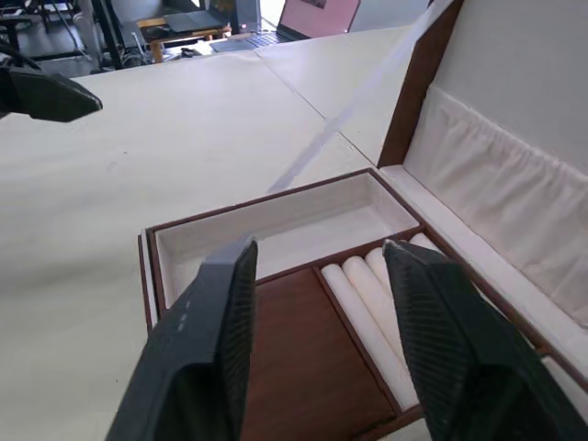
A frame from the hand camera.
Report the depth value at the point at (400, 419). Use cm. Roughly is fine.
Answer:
Estimated at 13 centimeters.
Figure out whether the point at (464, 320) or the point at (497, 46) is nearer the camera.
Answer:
That's the point at (464, 320).
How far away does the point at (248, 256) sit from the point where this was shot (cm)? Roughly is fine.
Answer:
Maybe 8 centimeters.
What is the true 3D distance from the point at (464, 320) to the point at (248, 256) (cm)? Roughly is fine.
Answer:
The distance is about 5 centimeters.
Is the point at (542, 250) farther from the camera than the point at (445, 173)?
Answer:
no
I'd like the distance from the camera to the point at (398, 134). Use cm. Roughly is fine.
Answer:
The point at (398, 134) sits about 25 centimeters away.
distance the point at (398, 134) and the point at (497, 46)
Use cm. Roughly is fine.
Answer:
Roughly 8 centimeters in a straight line.
